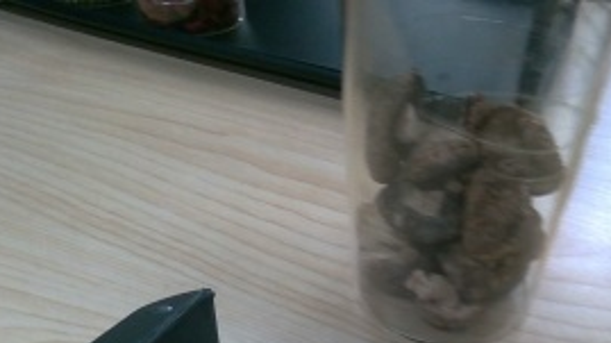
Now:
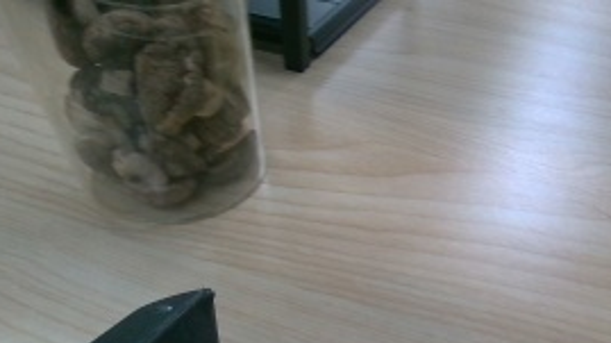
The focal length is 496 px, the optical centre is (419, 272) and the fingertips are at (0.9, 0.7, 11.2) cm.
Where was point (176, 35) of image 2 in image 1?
[515, 162]
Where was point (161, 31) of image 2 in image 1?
[500, 158]
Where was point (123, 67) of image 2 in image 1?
[438, 188]
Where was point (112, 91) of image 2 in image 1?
[426, 213]
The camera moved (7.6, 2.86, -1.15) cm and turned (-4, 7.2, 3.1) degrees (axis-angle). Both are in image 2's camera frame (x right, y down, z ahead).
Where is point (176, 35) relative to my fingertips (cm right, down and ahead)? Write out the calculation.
Match in image 1: (515, 162)
Lens distortion: small
Corrected for the turn = (515, 162) rotated by (4, -7.2, -3.1) degrees = (446, 124)
Disparity in x = 446 - 176 = 270 px
Pixels from centre = 446 - 419 = 27 px
Depth = (focal length × move right - pixels from centre × move ahead) / disparity = (496 × 7.6 - 27 × (-1.15)) / 270 = (3769.6 - (-31.05)) / 270 = 3800.65 / 270 = 14.1 cm
Right of the camera = (x - centre x) × depth / focal length = (176 - 419) × 14.1 / 496 = -6.9 cm
Down from the camera = (y - centre y) × depth / focal length = (35 - 272) × 14.1 / 496 = -6.7 cm
Offset = (right, down, depth) - fingertips = (-6.9, -6.7, 14.1) - (0.9, 0.7, 11.2) = (-7.8, -7.4, 2.9) cm
Would the fingertips close on that exact spot? no
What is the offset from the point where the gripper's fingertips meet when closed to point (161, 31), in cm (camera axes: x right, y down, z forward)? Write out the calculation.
Match in image 1: (500, 158)
Lens distortion: small
Corrected for the turn = (500, 158) rotated by (4, -7.2, -3.1) degrees = (431, 120)
Disparity in x = 431 - 161 = 270 px
Pixels from centre = 431 - 419 = 12 px
Depth = (focal length × move right - pixels from centre × move ahead) / disparity = (496 × 7.6 - 12 × (-1.15)) / 270 = (3769.6 - (-13.8)) / 270 = 3783.4 / 270 = 14.0 cm
Right of the camera ≈ -7.4 cm
Down from the camera ≈ -6.9 cm
Offset = (right, down, depth) - fingertips = (-7.4, -6.9, 14.0) - (0.9, 0.7, 11.2) = (-8.3, -7.6, 2.8) cm
Would the fingertips close on that exact spot? no
